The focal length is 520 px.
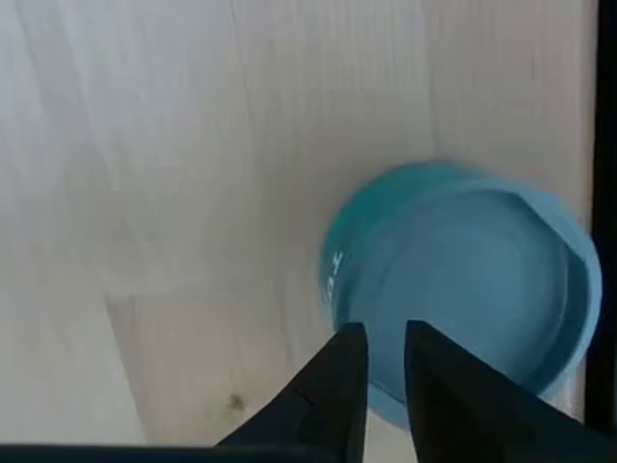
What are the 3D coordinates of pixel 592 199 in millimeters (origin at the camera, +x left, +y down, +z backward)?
(-85, -9, -150)

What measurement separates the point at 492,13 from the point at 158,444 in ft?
0.500

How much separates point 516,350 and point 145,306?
0.331 ft

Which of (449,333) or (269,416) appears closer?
(269,416)

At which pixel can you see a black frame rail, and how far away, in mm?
[614,201], 149 mm

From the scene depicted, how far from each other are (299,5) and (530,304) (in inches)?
3.76

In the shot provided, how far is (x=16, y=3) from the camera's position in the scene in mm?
118

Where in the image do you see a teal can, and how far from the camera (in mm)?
[465, 287], 132 mm

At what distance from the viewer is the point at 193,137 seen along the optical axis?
131 mm

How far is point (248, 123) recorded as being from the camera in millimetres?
132

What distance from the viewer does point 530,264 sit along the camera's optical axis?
0.426 ft

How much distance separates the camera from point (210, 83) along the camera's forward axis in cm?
12.8

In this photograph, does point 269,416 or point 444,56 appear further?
point 444,56

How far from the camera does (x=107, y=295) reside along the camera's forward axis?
138mm

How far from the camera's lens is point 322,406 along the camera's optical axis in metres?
0.067

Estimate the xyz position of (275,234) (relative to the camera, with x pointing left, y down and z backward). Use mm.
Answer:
(9, 1, -140)

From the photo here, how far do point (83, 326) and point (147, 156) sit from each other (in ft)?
0.163

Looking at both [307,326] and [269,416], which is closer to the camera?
[269,416]

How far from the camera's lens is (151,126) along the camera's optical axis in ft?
0.422
